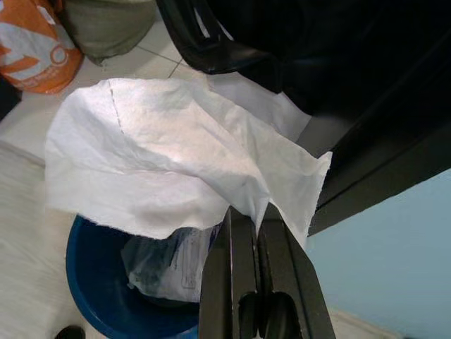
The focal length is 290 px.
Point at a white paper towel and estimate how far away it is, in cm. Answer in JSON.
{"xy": [151, 158], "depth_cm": 10.9}
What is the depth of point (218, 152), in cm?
10.1
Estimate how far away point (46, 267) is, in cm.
70.4
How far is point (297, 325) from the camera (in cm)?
6.3
